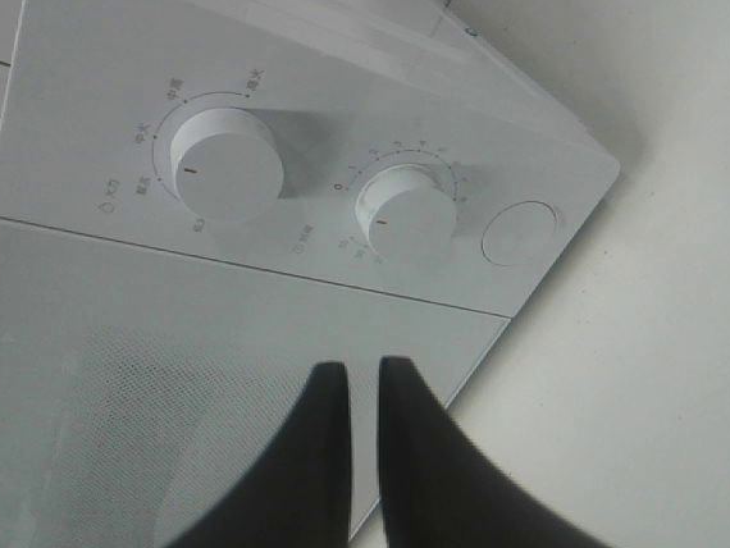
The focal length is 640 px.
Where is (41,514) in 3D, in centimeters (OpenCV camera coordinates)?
(-15.8, 11.7, 31.8)

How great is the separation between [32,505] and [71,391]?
81mm

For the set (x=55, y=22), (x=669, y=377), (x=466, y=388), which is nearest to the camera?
(x=55, y=22)

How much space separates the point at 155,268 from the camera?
0.245m

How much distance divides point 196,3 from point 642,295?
21.1 cm

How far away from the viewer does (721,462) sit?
0.233m

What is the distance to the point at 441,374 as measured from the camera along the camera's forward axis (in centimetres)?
33.8

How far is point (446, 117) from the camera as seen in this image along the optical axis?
240 mm

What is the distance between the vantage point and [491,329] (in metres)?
0.326

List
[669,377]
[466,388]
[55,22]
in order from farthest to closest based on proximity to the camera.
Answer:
[466,388], [669,377], [55,22]

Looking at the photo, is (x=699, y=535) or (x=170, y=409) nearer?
(x=699, y=535)

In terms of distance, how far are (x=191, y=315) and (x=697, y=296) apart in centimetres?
20.2

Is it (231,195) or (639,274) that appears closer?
(231,195)

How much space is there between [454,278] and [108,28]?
0.177 metres

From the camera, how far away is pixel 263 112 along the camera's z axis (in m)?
0.217

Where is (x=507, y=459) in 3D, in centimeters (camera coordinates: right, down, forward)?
(6.9, 9.0, 32.0)

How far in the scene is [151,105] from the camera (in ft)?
0.674

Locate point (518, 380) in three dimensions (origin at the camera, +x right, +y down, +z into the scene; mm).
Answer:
(77, 53, 328)

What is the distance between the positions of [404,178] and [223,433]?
6.34 inches

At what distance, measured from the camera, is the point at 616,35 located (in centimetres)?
32.1

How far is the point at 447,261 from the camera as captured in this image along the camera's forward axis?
0.943ft

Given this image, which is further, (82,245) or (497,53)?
(497,53)

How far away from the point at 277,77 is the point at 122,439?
186 mm
